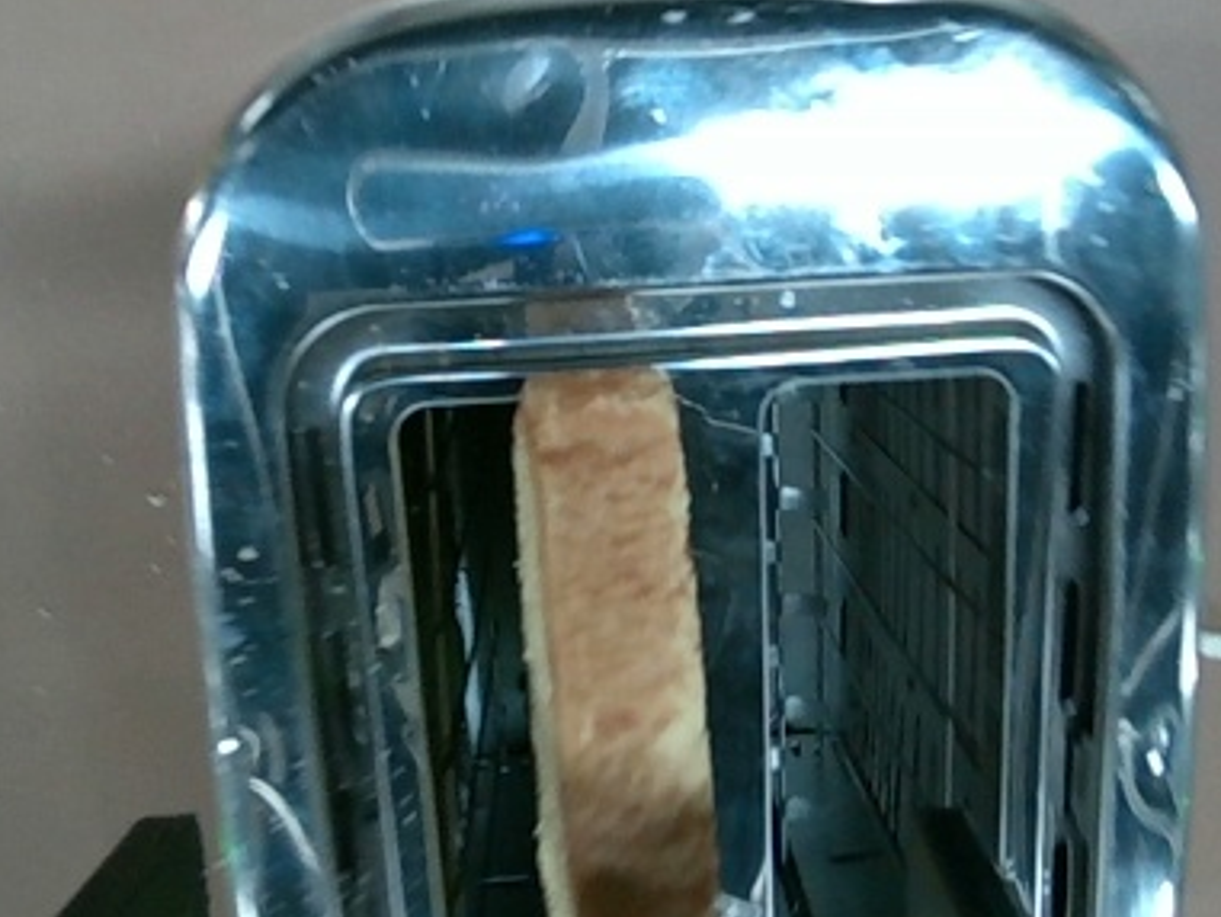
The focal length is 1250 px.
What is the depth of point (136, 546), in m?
0.36
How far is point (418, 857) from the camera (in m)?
0.19
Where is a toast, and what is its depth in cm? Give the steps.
Position in the image: (626, 674)
Edges: (536, 772), (709, 755)
Size in pixels = √((709 - 536)² + (772 - 755)²) = 174 px
Actual size ≈ 2.3 cm
Depth = focal length × actual size / size in pixels = 1250 × 2.3 / 174 = 16.5 cm
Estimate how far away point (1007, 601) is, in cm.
19.0
